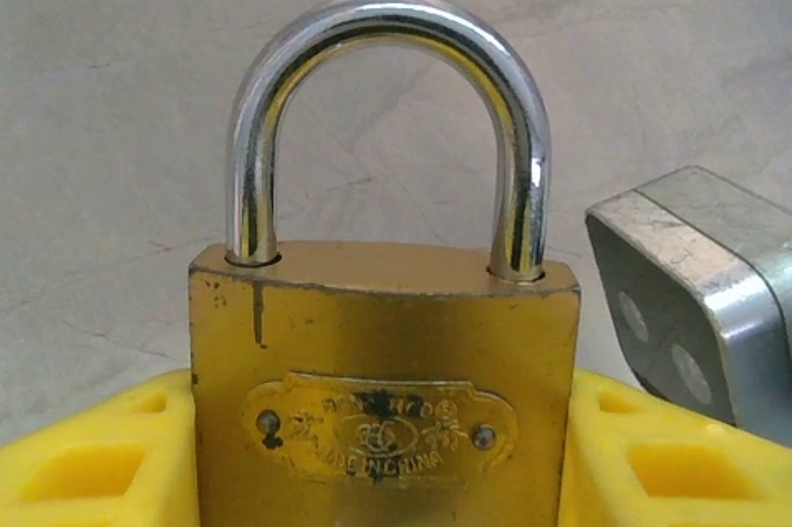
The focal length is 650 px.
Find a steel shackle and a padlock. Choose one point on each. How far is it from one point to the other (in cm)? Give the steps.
Steel shackle: pixel (398, 17), depth ≈ 7.6 cm
Padlock: pixel (380, 388), depth ≈ 7.3 cm
Gap in the image plane ≈ 4.2 cm
Depth gap = 7.6 - 7.3 = 0.3 cm
Straight-line distance = √(gap in the image plane² + depth gap²) = √(4.2² + 0.3²) = 4.2 cm
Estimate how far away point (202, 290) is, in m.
0.077
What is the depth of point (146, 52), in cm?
27.6
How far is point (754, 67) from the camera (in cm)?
45.0
